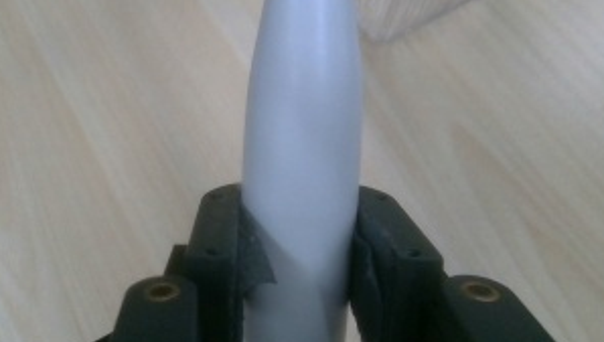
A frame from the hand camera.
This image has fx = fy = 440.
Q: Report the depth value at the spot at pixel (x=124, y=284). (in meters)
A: 0.172
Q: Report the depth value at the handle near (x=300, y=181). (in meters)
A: 0.085
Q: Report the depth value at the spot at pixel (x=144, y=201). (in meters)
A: 0.184
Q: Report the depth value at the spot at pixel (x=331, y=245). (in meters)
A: 0.088
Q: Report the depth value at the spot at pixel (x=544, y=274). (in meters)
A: 0.190
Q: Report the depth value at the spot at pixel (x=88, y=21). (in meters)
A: 0.212
